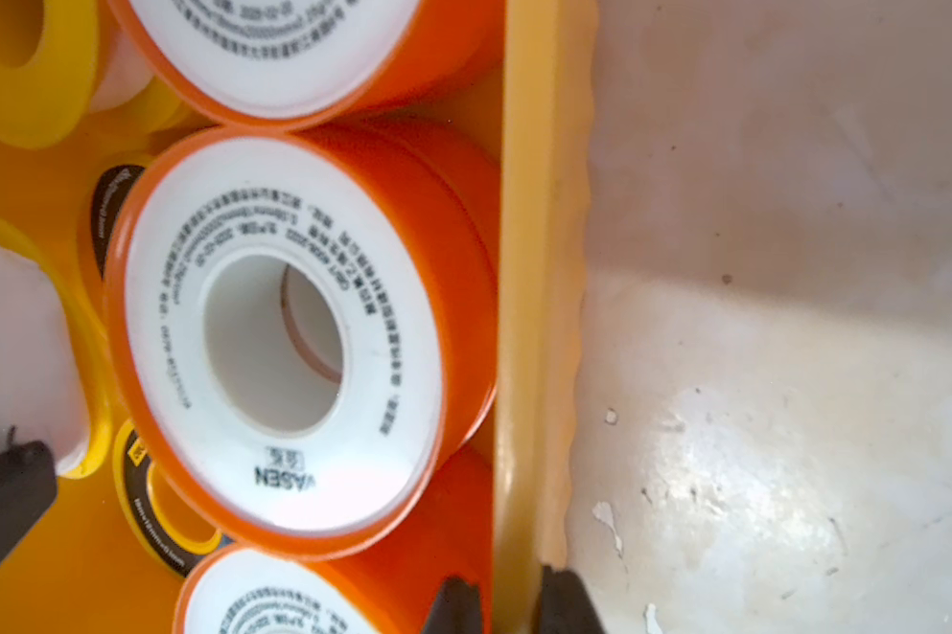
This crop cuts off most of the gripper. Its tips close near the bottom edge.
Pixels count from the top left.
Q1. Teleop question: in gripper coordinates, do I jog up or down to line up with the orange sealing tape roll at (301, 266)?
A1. up

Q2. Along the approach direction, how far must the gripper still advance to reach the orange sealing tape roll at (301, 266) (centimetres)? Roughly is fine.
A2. approximately 3 cm

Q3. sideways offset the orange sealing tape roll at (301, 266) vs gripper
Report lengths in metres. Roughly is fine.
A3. left by 0.04 m

